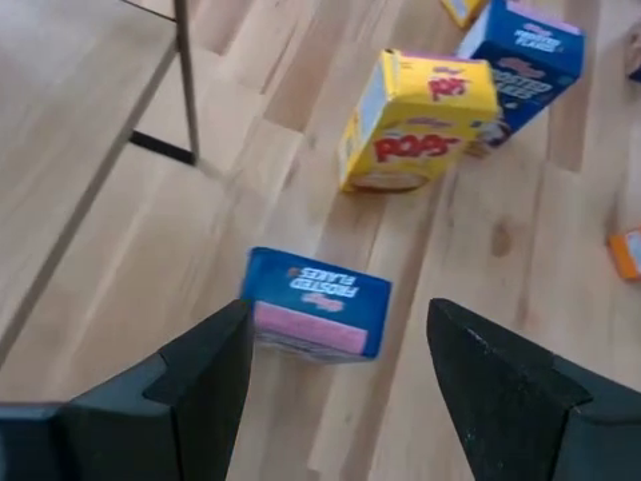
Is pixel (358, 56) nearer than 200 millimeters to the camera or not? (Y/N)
N
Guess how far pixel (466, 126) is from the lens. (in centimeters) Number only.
28.5
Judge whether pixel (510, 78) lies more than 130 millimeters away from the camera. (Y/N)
Y
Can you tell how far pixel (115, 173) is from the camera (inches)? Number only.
13.1
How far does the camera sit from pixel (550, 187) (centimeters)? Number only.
41.7
